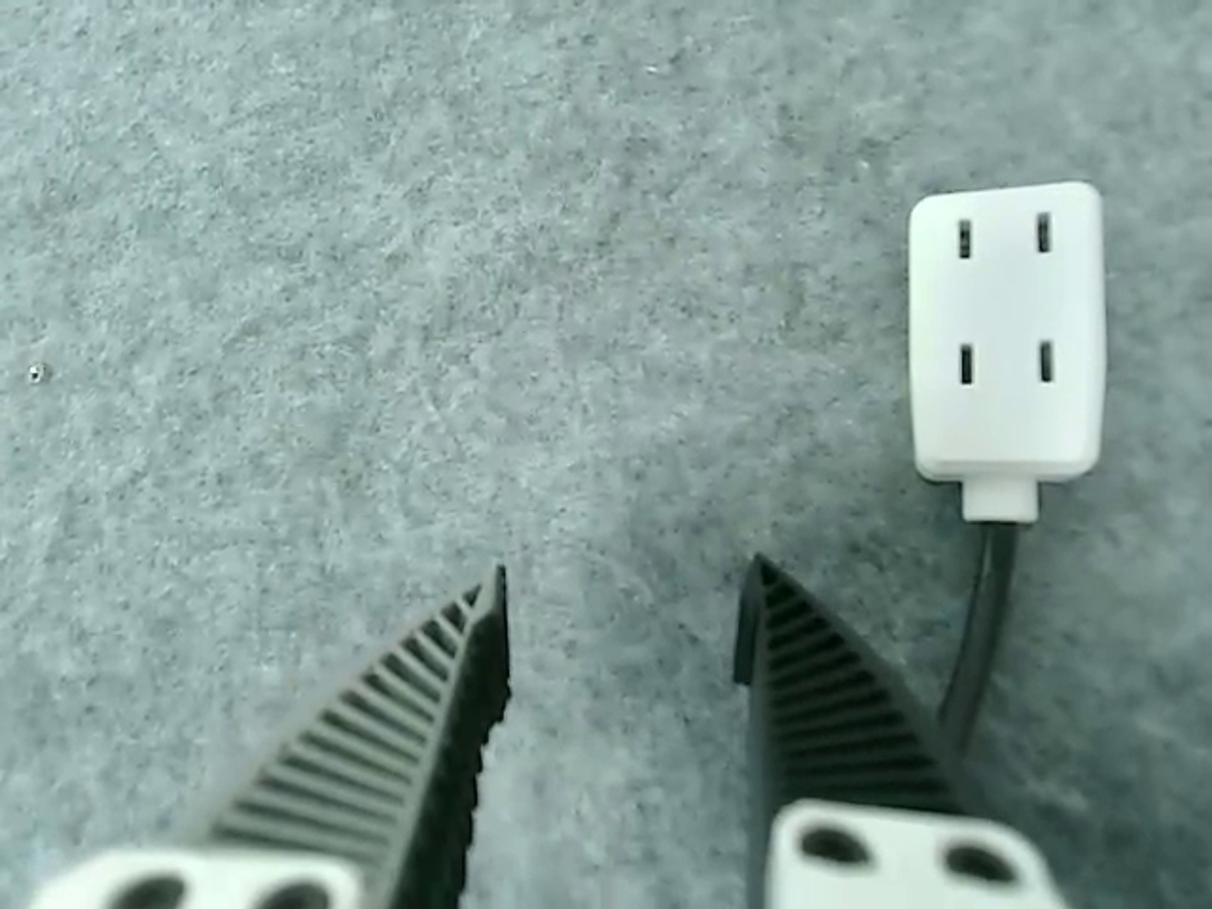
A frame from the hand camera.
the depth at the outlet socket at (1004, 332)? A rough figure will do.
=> 142 mm or so.
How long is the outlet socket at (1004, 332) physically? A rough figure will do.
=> 55 mm.
